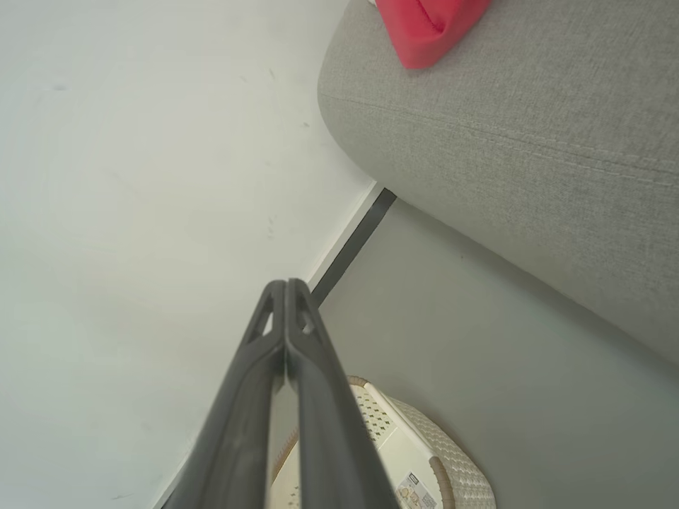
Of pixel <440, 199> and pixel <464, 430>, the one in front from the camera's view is pixel <440, 199>.
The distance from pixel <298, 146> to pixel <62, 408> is seven hundred twenty-four millimetres.
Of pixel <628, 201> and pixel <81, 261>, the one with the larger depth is pixel <81, 261>.
